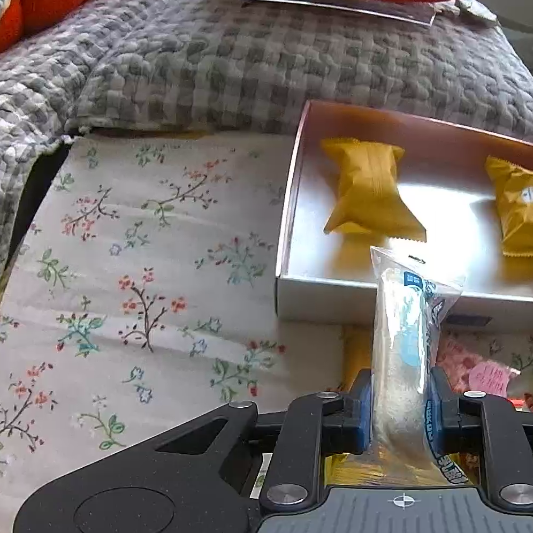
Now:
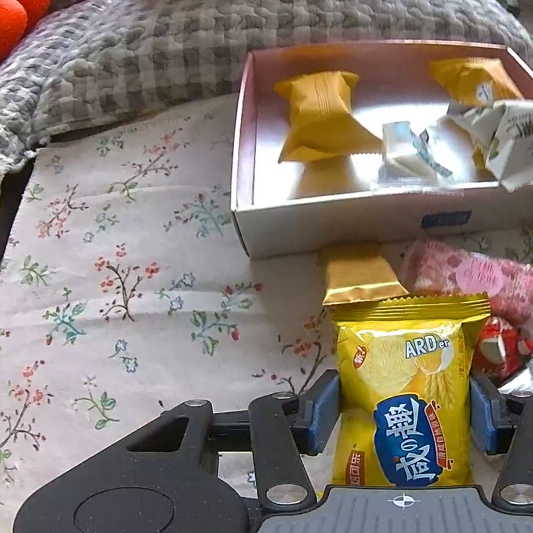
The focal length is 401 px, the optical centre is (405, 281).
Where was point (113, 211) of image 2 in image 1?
[144, 229]
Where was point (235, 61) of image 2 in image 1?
[290, 104]
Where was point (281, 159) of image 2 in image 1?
[327, 229]
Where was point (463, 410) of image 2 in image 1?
hidden
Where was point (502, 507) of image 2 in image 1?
on the gripper
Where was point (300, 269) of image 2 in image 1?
[324, 341]
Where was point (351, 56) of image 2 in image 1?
[402, 126]
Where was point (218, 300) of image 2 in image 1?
[241, 353]
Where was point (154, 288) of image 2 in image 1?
[178, 324]
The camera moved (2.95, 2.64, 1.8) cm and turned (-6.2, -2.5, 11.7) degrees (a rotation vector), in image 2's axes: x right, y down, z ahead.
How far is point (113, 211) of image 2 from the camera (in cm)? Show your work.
In image 1: (144, 229)
Lens distortion: too large to triangulate
Estimated depth ≈ 24.0 cm
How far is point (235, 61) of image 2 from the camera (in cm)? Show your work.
In image 1: (290, 104)
Lens distortion: too large to triangulate
Estimated depth ≈ 30.4 cm
